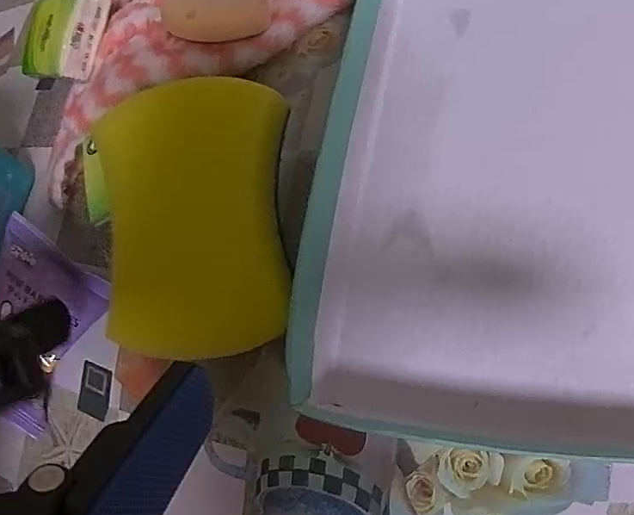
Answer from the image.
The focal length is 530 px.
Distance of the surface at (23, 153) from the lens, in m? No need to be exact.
0.29
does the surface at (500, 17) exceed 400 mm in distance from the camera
no
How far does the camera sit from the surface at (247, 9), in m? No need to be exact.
0.21
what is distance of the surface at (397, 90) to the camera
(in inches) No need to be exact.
8
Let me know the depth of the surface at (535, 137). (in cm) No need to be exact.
18
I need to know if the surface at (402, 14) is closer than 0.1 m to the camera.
no
